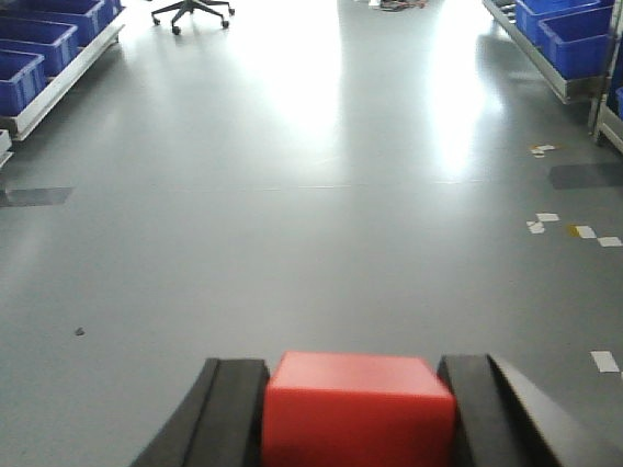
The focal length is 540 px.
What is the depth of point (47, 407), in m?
1.36
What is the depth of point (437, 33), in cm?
365.0
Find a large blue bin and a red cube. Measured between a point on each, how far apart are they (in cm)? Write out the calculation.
Large blue bin: at (49, 38), depth ≈ 279.1 cm
Red cube: at (359, 424), depth ≈ 9.4 cm
Difference in the image plane ≈ 187.9 cm
Depth difference = 279.1 - 9.4 = 269.7 cm
Straight-line distance = √(difference in the image plane² + depth difference²) = √(187.9² + 269.7²) = 328.7 cm
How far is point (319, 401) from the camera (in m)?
0.09
